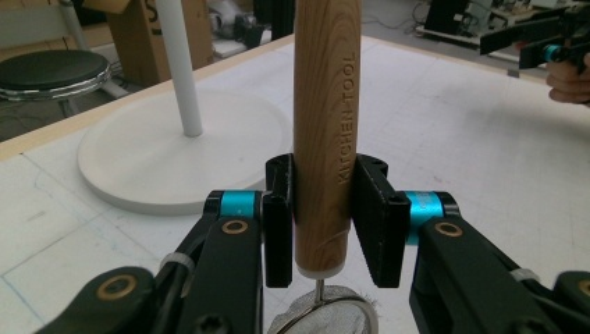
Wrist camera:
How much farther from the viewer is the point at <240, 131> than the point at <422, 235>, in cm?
25.2
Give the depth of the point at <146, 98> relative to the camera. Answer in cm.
36.6
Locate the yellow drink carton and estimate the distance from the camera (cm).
Not visible
